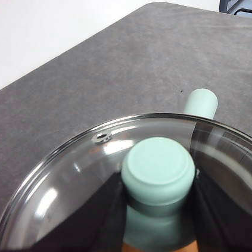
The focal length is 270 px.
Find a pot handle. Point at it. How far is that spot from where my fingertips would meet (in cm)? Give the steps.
Where the fingertips would meet: at (160, 174), depth: about 12.3 cm
Pot handle: at (200, 102), depth: about 26.3 cm
Forward = object depth - fingertip depth = 26.3 - 12.3 = 14.0 cm
Right of the fingertips: about 4.0 cm
Down from the fingertips: about -3.6 cm
Straight-line distance = sqrt(forward^2 + right^2 + down^2) = sqrt(14.0^2 + 4.0^2 + (-3.6)^2) = 15.0 cm
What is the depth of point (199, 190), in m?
0.095
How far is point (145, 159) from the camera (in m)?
0.114
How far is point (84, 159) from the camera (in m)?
0.186
